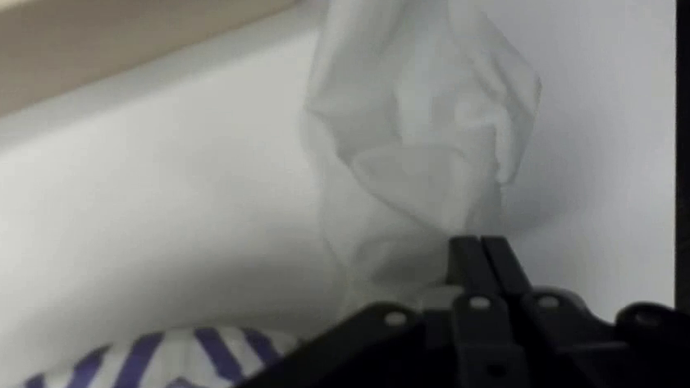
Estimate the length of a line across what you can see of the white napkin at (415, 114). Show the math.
Physical size ~ 7.3 cm
Opposite edges: (303, 114), (536, 114)
Size in the image = 536 - 303 = 233 px
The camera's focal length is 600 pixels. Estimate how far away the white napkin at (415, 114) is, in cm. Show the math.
Distance from the camera = focal length * physical size / size in the image = 600 * 7.3 / 233 = 18.8 cm
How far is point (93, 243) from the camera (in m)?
0.17
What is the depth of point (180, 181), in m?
0.17
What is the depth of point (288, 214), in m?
0.18
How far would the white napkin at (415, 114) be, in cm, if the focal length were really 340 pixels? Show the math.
Distance from the camera = focal length * physical size / size in the image = 340 * 7.3 / 233 = 10.7 cm
